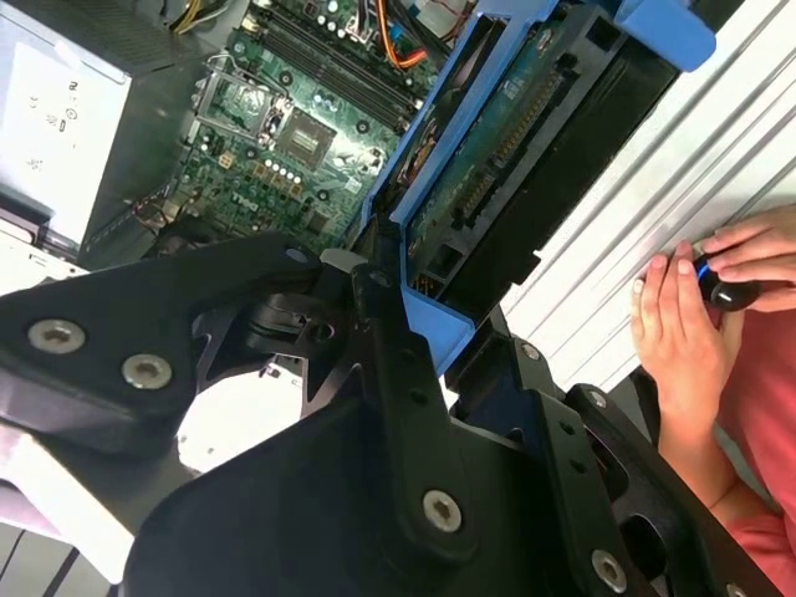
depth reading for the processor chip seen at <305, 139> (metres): 0.44
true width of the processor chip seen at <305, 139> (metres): 0.04
